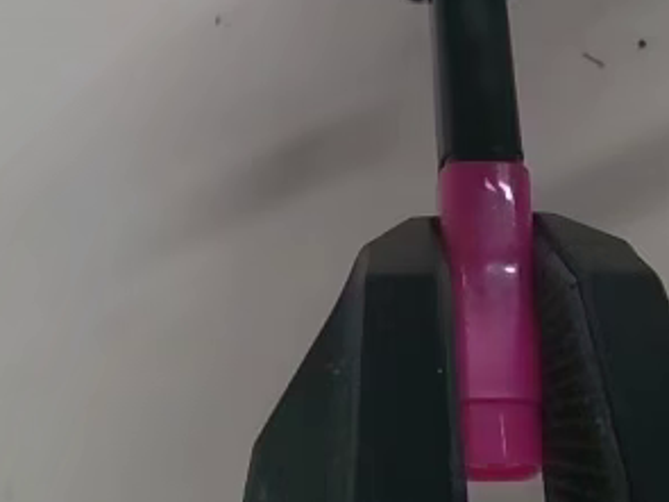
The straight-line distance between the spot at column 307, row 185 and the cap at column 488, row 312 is 124 mm.
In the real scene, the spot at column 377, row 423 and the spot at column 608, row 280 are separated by 25 mm, point to point.
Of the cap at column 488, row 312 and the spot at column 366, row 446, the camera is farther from the cap at column 488, row 312.
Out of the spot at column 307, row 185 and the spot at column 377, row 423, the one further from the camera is the spot at column 307, row 185.
